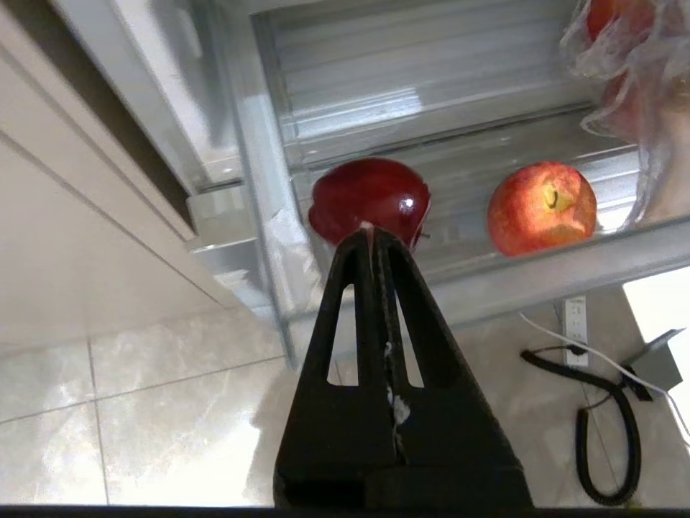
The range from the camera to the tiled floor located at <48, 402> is 1.11 m.
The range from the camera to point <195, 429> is 1.13 m.
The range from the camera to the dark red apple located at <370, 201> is 0.34 m.
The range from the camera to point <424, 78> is 0.46 m.
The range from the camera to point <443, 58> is 0.45 m.
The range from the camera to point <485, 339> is 1.24 m.
